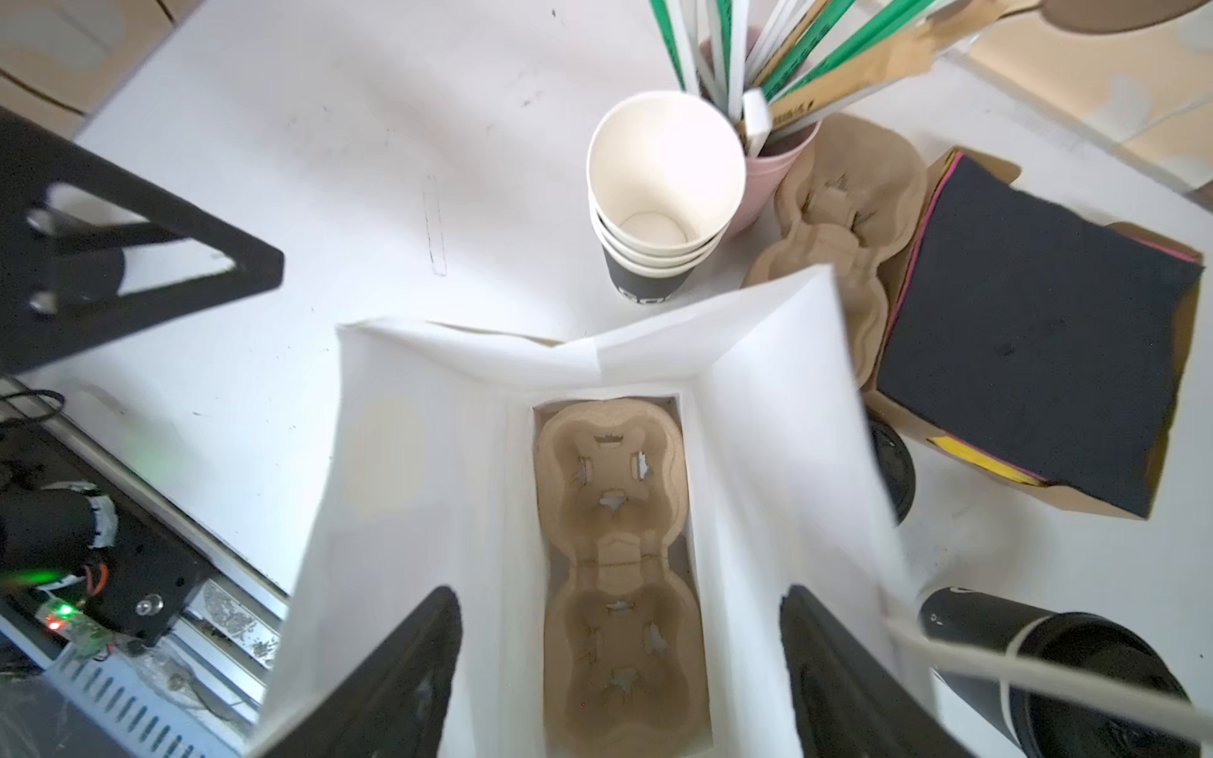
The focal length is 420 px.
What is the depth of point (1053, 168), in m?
0.410
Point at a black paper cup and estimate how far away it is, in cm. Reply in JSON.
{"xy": [1050, 727], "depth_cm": 21.8}
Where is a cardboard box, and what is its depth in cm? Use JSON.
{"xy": [1059, 496], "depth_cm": 32.7}
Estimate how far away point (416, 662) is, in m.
0.078
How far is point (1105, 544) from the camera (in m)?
0.349
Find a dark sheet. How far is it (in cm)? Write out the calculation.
Location: (1030, 354)
Endpoints: (995, 456), (1101, 227)
Size in the image = √((1101 − 995)² + (456 − 227)²) = 252 px
Real size ≈ 20.1 cm
Distance from the camera = focal length × real size ÷ size in the image = 420 × 20.1 ÷ 252 = 33.5 cm
